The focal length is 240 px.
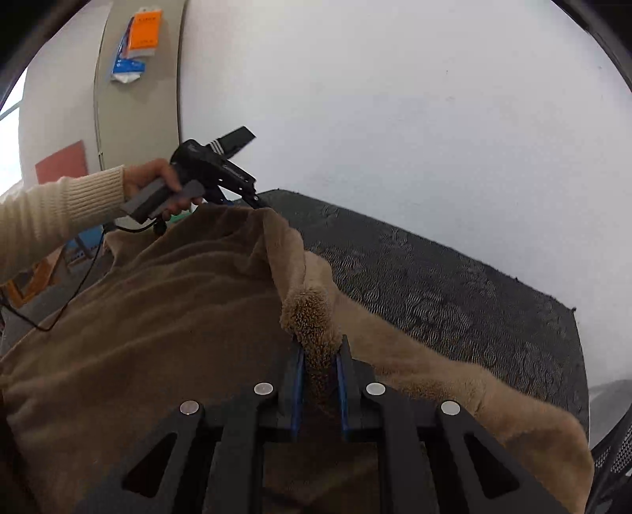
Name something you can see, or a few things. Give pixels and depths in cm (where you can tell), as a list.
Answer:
- brown fleece garment (177, 297)
- black cable (79, 285)
- dark textured table cover (454, 297): 31.5 cm
- mesh chair (608, 454)
- beige pillar (140, 118): 68.7 cm

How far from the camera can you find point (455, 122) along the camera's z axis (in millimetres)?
299

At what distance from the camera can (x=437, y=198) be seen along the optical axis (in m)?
0.389

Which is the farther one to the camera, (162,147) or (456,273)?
(162,147)

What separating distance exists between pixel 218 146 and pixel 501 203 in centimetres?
44.6

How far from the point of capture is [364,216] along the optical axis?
1.642 feet

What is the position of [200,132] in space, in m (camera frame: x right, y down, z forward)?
(-0.469, -0.552, 0.764)

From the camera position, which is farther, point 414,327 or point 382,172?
point 382,172

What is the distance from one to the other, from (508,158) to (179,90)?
1.219 m

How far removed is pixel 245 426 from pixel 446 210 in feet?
1.453

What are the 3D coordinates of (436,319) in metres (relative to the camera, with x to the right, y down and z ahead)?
(0.149, 0.060, 0.279)

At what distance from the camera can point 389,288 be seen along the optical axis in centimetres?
32.5

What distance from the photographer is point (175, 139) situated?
868 millimetres

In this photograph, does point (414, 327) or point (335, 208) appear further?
point (335, 208)

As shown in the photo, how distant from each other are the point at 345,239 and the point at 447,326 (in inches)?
9.10

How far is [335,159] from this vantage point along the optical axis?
493mm

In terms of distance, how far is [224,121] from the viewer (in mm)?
652

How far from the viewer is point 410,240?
43.5 centimetres
